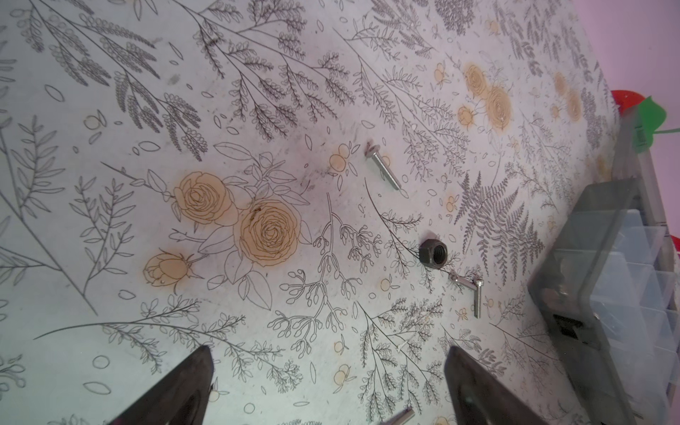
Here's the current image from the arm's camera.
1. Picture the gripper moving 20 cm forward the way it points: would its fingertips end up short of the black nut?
no
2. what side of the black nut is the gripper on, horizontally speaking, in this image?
left
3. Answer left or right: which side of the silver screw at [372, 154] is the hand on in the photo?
left
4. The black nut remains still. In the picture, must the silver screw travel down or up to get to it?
down
